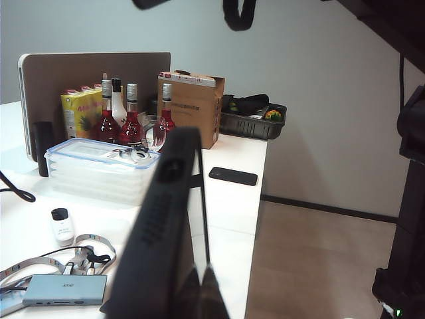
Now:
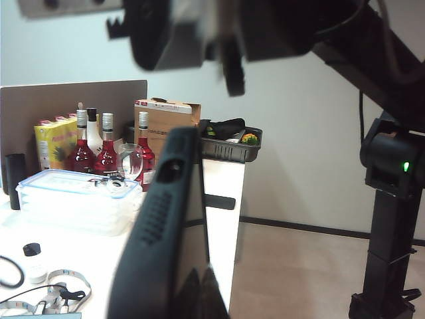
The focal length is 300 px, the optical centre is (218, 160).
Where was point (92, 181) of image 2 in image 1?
[117, 151]
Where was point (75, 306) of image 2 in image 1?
[101, 268]
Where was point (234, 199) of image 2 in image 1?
[255, 175]
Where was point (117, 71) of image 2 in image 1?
[140, 43]
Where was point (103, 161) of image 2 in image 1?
[127, 132]
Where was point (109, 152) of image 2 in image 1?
[133, 123]
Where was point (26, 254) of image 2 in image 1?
[54, 218]
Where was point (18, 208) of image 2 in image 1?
[46, 175]
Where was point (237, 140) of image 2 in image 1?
[260, 116]
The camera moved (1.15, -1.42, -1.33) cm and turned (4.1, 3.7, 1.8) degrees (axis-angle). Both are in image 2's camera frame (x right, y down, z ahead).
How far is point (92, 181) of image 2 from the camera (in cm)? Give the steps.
Same point in image 1: (117, 151)
Lens distortion: small
Without the rotation = (117, 151) rotated by (-4.1, -3.7, -1.8) degrees = (95, 176)
Disparity in y = 176 - 181 = -5 px, too small to triangulate
Depth ~ 84.9 cm
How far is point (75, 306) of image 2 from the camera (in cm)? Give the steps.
Same point in image 1: (101, 268)
Lens distortion: small
Without the rotation = (101, 268) rotated by (-4.1, -3.7, -1.8) degrees = (78, 301)
Disparity in y = 301 - 306 = -5 px, too small to triangulate
Depth ~ 55.6 cm
